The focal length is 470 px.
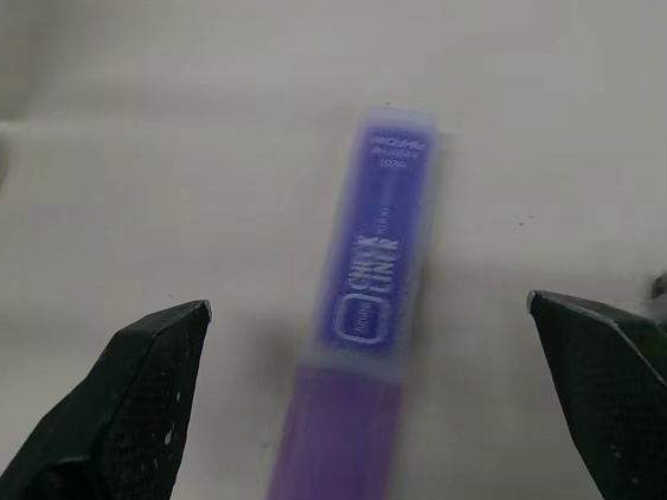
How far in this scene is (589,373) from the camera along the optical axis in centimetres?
7.8

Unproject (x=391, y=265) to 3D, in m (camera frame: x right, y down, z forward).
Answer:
(0.015, 0.004, 0.124)

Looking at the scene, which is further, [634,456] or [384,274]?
[384,274]

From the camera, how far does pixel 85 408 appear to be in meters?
0.061

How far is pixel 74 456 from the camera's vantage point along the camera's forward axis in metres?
0.055

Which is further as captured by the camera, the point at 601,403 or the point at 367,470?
the point at 367,470

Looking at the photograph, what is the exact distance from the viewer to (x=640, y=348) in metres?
0.068

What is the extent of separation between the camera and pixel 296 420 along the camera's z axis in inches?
4.46

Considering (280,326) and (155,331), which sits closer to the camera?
(155,331)

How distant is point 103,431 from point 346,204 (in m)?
0.092

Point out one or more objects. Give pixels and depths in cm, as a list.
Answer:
- flat purple highlighter [361,334]: 11.8 cm

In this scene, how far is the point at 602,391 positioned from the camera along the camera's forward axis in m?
0.075

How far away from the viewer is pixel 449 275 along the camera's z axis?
5.37 inches

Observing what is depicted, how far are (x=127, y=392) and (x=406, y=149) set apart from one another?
0.102m

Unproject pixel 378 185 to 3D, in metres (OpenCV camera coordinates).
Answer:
(0.013, -0.018, 0.133)

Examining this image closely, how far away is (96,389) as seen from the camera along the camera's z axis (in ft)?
0.208

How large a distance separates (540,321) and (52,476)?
0.088m
